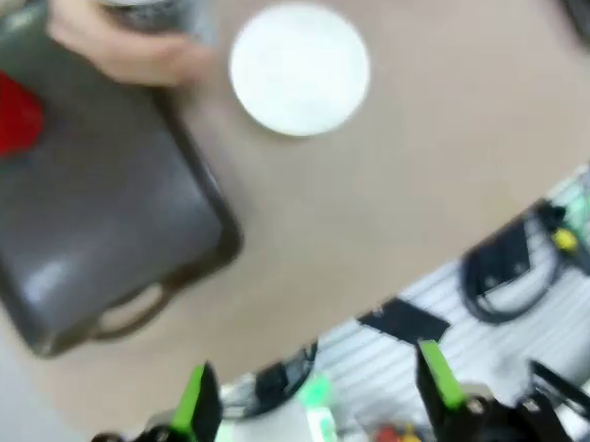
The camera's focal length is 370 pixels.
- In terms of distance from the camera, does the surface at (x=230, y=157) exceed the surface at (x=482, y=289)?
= No
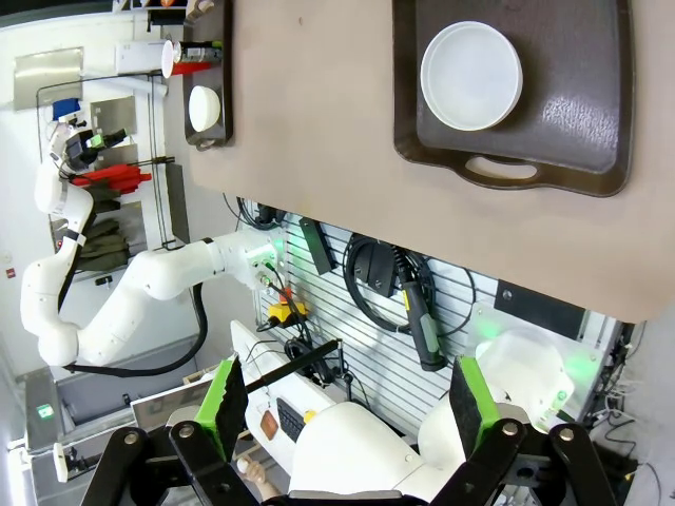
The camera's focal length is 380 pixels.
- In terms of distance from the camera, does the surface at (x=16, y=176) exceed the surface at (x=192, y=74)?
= Yes
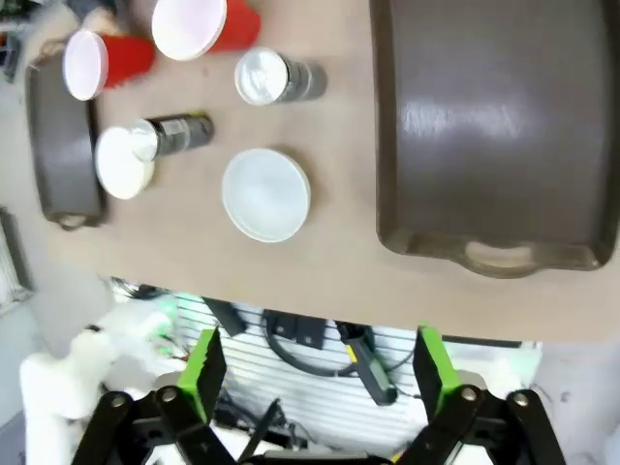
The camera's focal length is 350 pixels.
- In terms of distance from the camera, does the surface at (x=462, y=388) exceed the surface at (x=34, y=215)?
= No
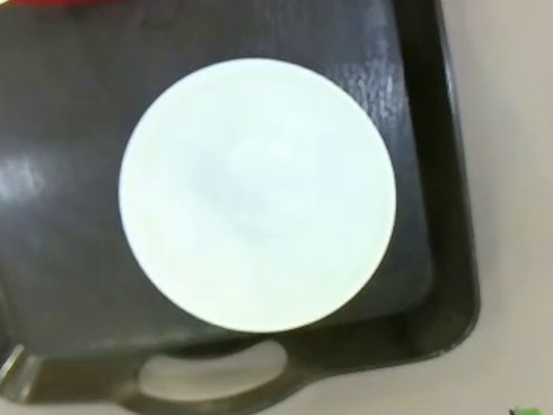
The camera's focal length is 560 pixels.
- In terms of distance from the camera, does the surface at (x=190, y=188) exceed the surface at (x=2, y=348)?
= No
